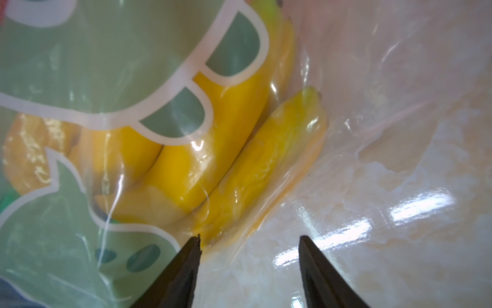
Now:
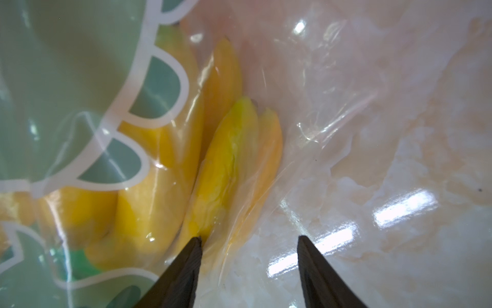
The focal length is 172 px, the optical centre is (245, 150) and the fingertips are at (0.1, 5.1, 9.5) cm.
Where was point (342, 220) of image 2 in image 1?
[367, 206]
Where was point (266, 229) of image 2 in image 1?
[286, 213]
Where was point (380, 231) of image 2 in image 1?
[409, 218]
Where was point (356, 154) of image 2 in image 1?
[388, 138]
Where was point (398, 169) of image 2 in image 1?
[434, 154]
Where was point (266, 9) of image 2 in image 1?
out of view
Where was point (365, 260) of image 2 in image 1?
[390, 246]
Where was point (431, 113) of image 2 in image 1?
[478, 93]
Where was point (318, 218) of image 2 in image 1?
[342, 203]
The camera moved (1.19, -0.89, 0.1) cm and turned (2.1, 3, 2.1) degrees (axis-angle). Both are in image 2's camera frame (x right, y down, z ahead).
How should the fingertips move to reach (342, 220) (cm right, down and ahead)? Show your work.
Same point in image 1: (367, 206)
Lens distortion: small
With the camera's turn undone = (367, 206) rotated by (-2.1, -3, -2.1) degrees = (357, 207)
Disparity in x = 357 − 342 = 15 px
Pixels from centre = 357 − 245 = 112 px
Depth = (focal length × move right − pixels from centre × move ahead) / disparity = (172 × 1.19 − 112 × 0.1) / 15 = (204.68 − 11.2) / 15 = 193.48 / 15 = 12.9 cm
Right of the camera ≈ 7.2 cm
Down from the camera ≈ 4.9 cm
Offset = (right, down, depth) − fingertips = (7.2, 4.9, 12.9) − (0.1, 5.1, 9.5) = (7.1, -0.2, 3.4) cm
Between the fingers? no
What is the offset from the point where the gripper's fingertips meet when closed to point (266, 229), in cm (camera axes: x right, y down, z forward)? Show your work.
Same point in image 1: (286, 213)
Lens distortion: small
With the camera's turn undone = (286, 213) rotated by (-2.1, -3, -2.1) degrees = (279, 218)
Disparity in x = 279 − 266 = 13 px
Pixels from centre = 279 − 245 = 34 px
Depth = (focal length × move right − pixels from centre × move ahead) / disparity = (172 × 1.19 − 34 × 0.1) / 13 = (204.68 − 3.4) / 13 = 201.28 / 13 = 15.5 cm
Right of the camera ≈ 1.8 cm
Down from the camera ≈ 6.7 cm
Offset = (right, down, depth) − fingertips = (1.8, 6.7, 15.5) − (0.1, 5.1, 9.5) = (1.7, 1.6, 6.0) cm
Between the fingers? no
